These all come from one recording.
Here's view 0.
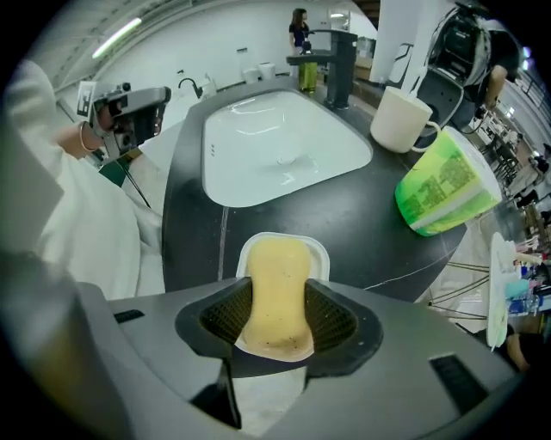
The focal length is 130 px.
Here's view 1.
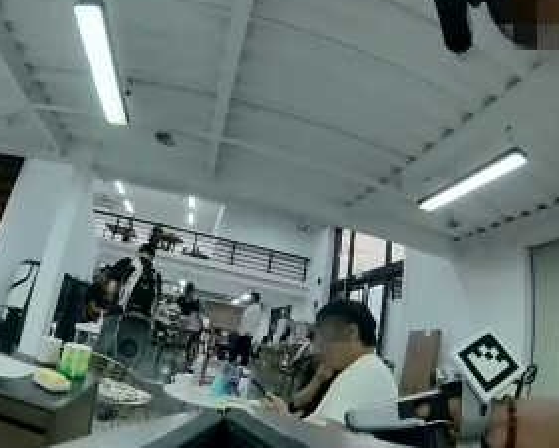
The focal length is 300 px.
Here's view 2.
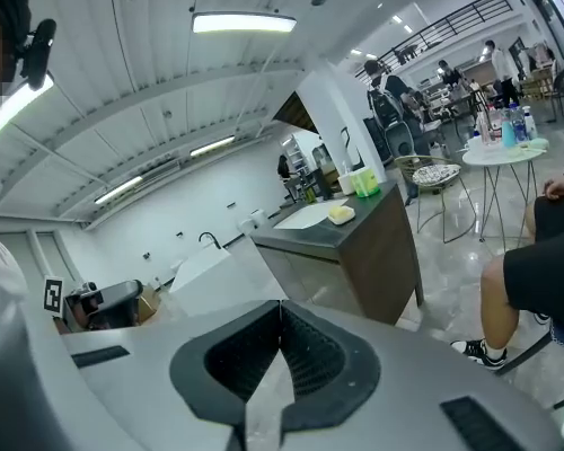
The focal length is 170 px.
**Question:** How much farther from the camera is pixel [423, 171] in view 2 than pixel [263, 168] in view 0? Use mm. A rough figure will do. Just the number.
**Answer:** 1008

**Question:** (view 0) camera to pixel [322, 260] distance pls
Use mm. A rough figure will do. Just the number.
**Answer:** 135

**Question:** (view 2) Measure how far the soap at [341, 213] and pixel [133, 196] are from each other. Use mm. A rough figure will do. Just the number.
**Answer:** 5226

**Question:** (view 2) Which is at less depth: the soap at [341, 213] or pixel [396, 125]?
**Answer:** soap at [341, 213]

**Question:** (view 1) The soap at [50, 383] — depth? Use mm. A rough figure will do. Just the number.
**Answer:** 570

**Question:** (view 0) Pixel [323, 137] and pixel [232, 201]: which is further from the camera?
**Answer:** pixel [323, 137]

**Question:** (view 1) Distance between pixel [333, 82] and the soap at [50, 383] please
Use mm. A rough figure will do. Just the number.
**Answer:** 2436

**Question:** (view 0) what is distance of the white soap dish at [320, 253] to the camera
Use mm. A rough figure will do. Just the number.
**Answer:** 138

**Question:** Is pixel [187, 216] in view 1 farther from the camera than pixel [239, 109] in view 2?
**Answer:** yes

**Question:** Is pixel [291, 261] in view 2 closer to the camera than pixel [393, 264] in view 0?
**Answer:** no

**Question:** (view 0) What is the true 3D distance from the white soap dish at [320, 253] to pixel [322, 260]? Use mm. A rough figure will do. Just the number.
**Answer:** 8

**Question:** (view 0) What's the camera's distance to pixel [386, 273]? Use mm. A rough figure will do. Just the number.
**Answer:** 120

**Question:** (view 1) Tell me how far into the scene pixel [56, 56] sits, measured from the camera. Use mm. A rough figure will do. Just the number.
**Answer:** 1993

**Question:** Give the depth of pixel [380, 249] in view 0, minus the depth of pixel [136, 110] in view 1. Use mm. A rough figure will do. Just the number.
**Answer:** -2542

